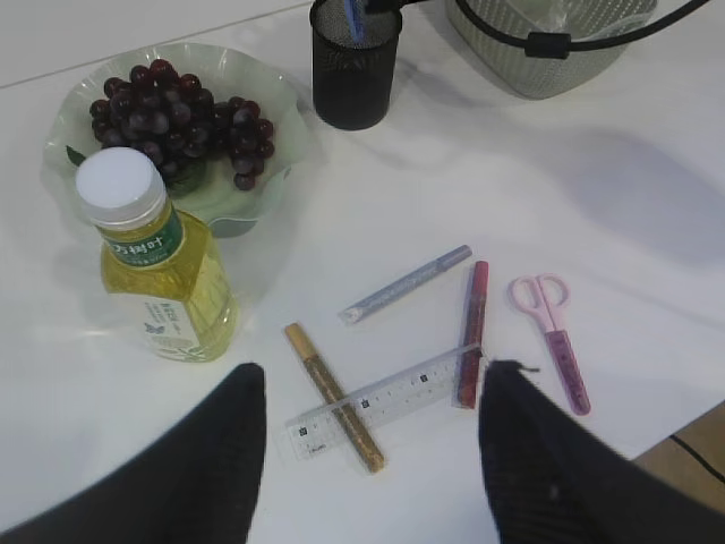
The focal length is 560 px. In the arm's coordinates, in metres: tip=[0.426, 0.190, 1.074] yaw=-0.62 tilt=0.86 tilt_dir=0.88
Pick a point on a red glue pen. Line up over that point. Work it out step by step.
Red glue pen: at (471, 333)
Going straight down, the gripper lands at: (333, 504)
Error right in the picture: about 0.110 m
Error up in the picture: about 0.128 m
Picture right, in the arm's axes = (cos(yaw), sin(yaw)) = (cos(-0.62), sin(-0.62)) = (0.814, -0.581)
Picture up, in the arm's axes = (-sin(yaw), cos(yaw)) = (0.581, 0.814)
Move = error right * picture right + error up * picture up = 0.110 * (0.814, -0.581) + 0.128 * (0.581, 0.814) = (0.164, 0.040) m
Target = tip + move = (0.426, 0.190) + (0.164, 0.040) = (0.590, 0.230) m
Length of the move = sqrt(0.164^2 + 0.040^2) = 0.169 m
Lined up before the move (within 0.02 m)? 0.169 >= 0.02, so no
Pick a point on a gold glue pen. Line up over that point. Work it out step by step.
Gold glue pen: at (335, 397)
Going straight down, the gripper lands at: (333, 504)
Error right in the picture: about 0.000 m
Error up in the picture: about 0.075 m
Picture right, in the arm's axes = (cos(yaw), sin(yaw)) = (cos(-0.62), sin(-0.62)) = (0.814, -0.581)
Picture up, in the arm's axes = (-sin(yaw), cos(yaw)) = (0.581, 0.814)
Move = error right * picture right + error up * picture up = 0.000 * (0.814, -0.581) + 0.075 * (0.581, 0.814) = (0.044, 0.061) m
Target = tip + move = (0.426, 0.190) + (0.044, 0.061) = (0.470, 0.251) m
Length of the move = sqrt(0.044^2 + 0.061^2) = 0.075 m
Lined up before the move (within 0.02 m)? 0.075 >= 0.02, so no
